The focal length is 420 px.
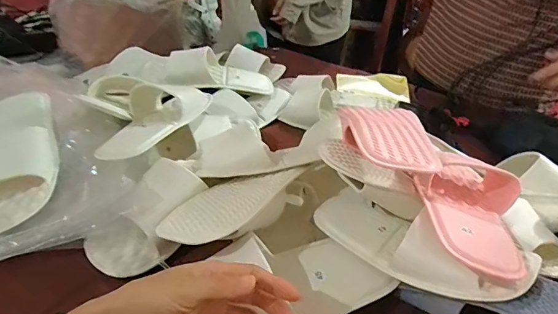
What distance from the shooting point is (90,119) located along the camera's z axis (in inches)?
24.13

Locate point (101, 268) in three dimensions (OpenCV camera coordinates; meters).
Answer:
(-0.194, 0.123, 0.469)

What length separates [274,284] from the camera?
1.161 feet

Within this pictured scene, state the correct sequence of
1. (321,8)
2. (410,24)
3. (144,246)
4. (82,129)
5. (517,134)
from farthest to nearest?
(410,24) > (321,8) > (517,134) > (82,129) > (144,246)

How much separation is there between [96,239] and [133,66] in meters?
0.417

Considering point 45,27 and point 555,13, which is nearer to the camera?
point 555,13

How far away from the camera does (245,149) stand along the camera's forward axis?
1.672 feet

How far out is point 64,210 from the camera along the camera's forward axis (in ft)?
1.580

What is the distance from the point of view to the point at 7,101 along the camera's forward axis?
0.604 meters

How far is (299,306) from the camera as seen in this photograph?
0.420 metres

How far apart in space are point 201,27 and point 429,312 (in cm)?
175.4

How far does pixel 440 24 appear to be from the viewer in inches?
37.48

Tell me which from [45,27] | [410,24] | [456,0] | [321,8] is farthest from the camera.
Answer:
[410,24]

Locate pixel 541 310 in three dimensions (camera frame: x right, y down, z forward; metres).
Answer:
(0.229, 0.133, 0.357)

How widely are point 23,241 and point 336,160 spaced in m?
0.344

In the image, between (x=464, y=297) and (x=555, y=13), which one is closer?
(x=464, y=297)

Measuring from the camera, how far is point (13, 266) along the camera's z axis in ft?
1.497

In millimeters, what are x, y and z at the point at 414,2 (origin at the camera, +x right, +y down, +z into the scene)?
(553, -630, 1665)

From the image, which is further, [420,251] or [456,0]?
[456,0]

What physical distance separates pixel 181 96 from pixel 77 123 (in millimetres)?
151

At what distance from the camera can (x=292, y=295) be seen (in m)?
0.352

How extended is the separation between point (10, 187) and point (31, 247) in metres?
0.087

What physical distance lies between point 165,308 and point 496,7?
87.2 cm
